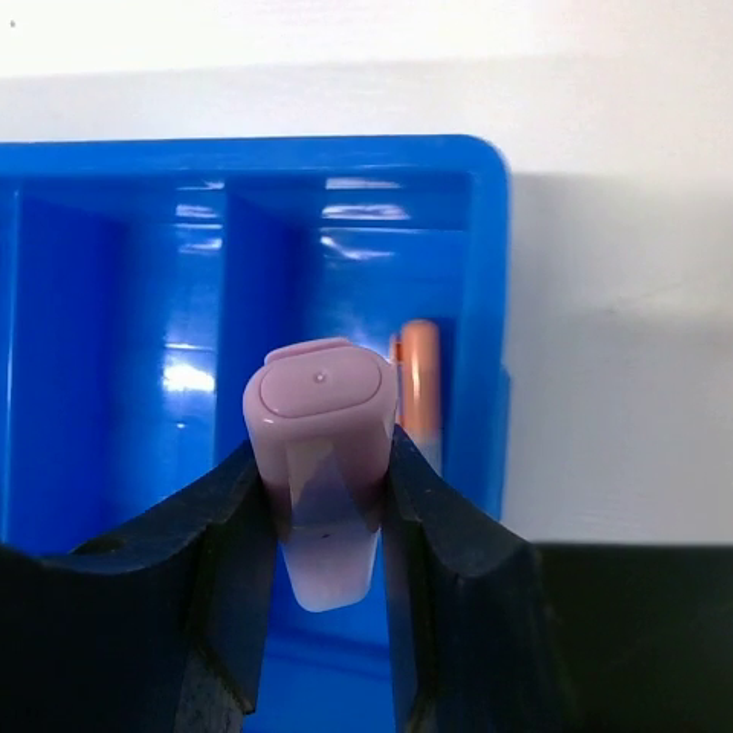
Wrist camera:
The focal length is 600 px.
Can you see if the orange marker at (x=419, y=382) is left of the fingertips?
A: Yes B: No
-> B
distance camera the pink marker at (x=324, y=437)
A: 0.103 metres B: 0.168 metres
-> A
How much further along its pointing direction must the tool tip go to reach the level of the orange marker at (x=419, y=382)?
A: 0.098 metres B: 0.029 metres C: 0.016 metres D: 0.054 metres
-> D
